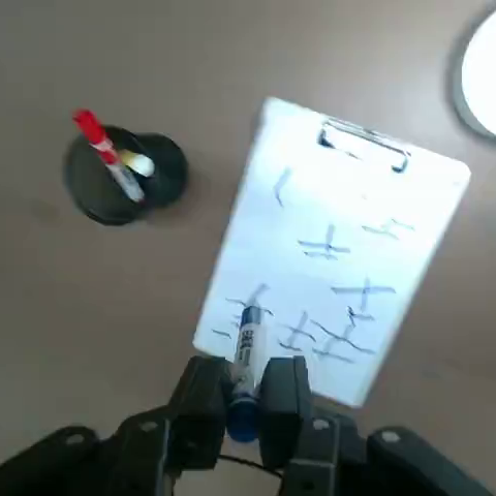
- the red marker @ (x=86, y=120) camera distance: 32.1 centimetres
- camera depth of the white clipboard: 44.4 centimetres
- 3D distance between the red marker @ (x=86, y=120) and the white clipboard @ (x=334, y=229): 26.4 centimetres
